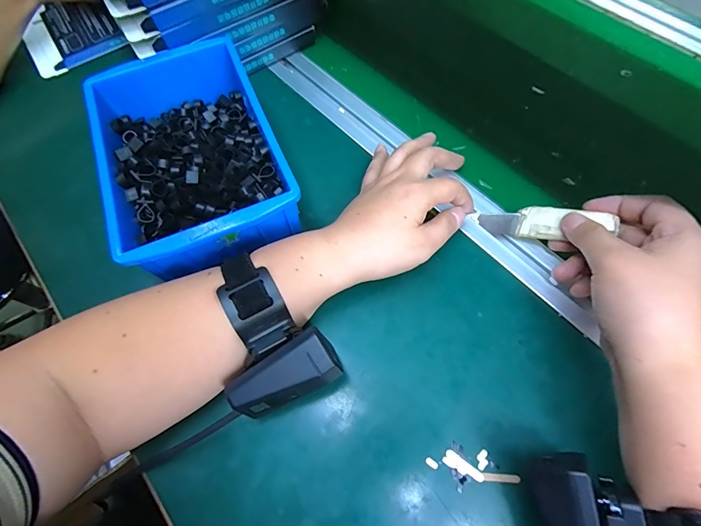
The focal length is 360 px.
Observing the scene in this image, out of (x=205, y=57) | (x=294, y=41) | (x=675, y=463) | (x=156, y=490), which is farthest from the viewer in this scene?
(x=294, y=41)

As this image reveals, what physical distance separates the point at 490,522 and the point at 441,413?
0.222 feet

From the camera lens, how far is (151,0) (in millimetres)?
320

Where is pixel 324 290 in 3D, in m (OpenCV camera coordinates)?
(-0.018, 0.019, 0.254)

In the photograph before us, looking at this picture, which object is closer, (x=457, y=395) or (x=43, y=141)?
(x=457, y=395)

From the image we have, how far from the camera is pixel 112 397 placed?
212mm

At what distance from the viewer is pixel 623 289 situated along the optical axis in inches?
8.28

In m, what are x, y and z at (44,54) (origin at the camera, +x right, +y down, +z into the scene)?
(-0.390, -0.267, 0.464)

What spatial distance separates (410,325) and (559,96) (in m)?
0.298

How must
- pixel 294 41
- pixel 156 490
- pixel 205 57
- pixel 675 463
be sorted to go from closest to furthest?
pixel 675 463 < pixel 156 490 < pixel 205 57 < pixel 294 41

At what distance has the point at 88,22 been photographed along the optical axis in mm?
464

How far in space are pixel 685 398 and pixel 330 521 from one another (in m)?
0.209

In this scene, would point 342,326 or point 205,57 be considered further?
point 205,57

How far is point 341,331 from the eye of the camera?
27.8cm

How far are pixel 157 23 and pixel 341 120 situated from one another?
187mm

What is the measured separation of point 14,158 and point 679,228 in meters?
0.626

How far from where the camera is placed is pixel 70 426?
203 mm

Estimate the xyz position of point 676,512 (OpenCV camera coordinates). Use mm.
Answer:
(150, 115, 167)

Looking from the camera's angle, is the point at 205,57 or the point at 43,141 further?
the point at 43,141

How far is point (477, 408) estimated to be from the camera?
0.253m

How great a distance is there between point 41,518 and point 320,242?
0.217 metres

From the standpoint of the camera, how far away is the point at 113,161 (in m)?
0.290

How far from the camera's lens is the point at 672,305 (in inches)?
7.65
